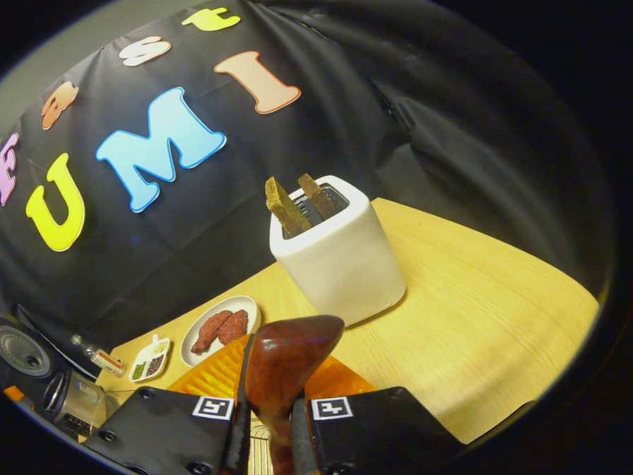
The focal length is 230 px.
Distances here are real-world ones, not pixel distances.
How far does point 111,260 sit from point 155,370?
41.6cm

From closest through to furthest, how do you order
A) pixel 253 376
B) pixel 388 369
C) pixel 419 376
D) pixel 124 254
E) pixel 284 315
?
pixel 253 376
pixel 419 376
pixel 388 369
pixel 284 315
pixel 124 254

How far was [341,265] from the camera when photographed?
232mm

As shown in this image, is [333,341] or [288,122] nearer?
[333,341]

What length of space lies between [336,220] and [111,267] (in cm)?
70.9

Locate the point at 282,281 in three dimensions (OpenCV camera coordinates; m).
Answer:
(-0.074, 0.110, 0.485)

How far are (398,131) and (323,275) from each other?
0.690m

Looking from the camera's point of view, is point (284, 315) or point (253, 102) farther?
point (253, 102)

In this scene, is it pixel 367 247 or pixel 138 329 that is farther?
pixel 138 329

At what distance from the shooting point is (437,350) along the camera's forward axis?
0.196m

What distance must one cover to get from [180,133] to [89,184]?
0.348m

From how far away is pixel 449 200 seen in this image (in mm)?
621

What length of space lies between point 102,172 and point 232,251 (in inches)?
20.10

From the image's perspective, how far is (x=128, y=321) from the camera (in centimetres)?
53.4

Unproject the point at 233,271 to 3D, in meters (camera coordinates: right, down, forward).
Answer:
(-0.244, 0.116, 0.631)

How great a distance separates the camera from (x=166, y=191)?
20.10 inches

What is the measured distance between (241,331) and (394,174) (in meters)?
0.674

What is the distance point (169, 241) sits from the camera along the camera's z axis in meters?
0.543

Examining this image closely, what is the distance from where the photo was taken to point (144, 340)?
1.621 feet

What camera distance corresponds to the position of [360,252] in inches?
9.09

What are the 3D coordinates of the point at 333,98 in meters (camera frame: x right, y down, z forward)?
(0.079, -0.500, 0.598)

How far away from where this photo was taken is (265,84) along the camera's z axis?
0.534 m

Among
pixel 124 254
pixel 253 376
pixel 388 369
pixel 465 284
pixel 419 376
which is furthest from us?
pixel 124 254
